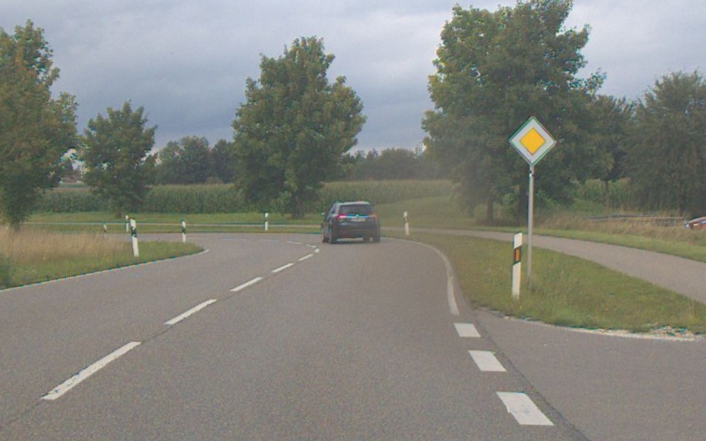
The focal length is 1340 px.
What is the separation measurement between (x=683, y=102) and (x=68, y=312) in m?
65.5

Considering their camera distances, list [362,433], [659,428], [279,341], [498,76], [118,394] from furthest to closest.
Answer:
[498,76]
[279,341]
[118,394]
[659,428]
[362,433]

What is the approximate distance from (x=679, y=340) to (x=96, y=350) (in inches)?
257

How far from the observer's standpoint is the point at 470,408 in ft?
33.1

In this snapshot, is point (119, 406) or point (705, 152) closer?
point (119, 406)

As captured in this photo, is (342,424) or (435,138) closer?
(342,424)

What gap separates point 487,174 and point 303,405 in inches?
2433

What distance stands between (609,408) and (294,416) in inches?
100

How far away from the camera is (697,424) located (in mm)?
9537

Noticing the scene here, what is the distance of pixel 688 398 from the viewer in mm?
10861

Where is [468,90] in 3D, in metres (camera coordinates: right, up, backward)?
(5.71, 6.18, -67.32)

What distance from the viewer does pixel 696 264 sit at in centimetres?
3263

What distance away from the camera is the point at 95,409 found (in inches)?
368

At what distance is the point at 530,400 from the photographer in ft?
34.5

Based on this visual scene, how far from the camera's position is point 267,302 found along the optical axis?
19.1 m

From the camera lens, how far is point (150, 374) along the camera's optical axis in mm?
11169

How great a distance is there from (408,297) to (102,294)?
4.62m

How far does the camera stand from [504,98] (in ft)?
217

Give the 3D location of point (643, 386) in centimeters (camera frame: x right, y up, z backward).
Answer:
(243, -133, -1144)

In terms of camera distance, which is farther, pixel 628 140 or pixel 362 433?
pixel 628 140

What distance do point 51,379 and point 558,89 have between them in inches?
2277

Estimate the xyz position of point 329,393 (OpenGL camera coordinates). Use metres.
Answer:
(-0.19, -1.29, -10.54)

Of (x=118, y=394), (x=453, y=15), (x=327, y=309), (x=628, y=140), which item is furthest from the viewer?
(x=628, y=140)
